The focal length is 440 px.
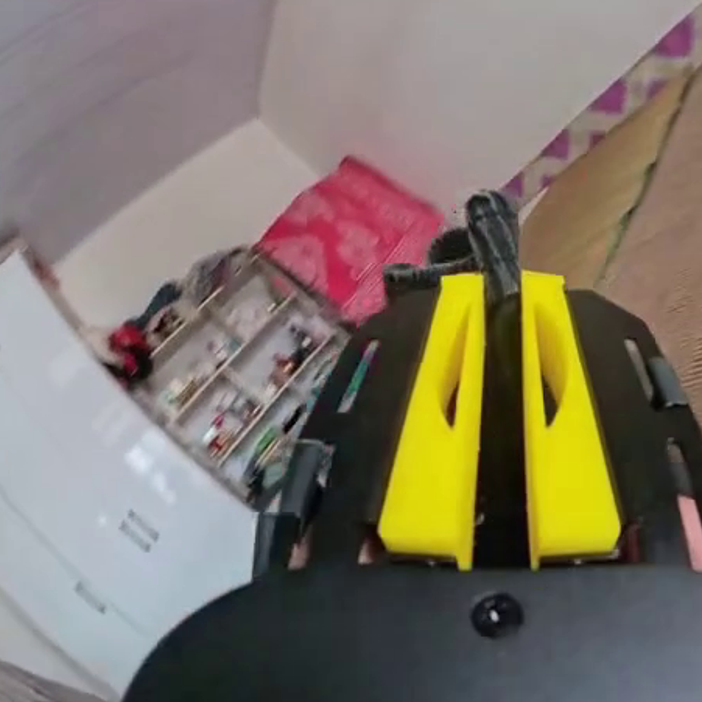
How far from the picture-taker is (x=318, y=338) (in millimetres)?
4369

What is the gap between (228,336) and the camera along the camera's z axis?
14.938 feet

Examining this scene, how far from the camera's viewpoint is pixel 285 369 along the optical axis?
4.408 metres

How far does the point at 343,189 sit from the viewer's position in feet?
13.741
